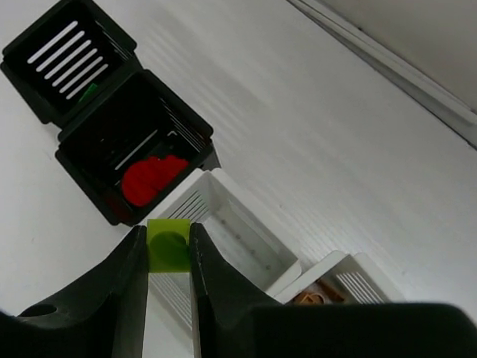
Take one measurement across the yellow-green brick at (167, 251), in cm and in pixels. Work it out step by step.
True size ≈ 1.9 cm
Endpoints: (167, 272), (168, 219)
Size in pixels = √((168 − 167)² + (272 − 219)²) = 53 px
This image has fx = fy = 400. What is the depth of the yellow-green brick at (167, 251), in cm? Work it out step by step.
Depth = focal length × true size / size in pixels = 400 × 1.9 / 53 = 14.3 cm
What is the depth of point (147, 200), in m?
0.315
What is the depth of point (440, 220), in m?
0.306
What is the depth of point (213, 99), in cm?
36.9
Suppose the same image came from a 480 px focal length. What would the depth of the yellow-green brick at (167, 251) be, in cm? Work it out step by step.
Depth = focal length × true size / size in pixels = 480 × 1.9 / 53 = 17.2 cm
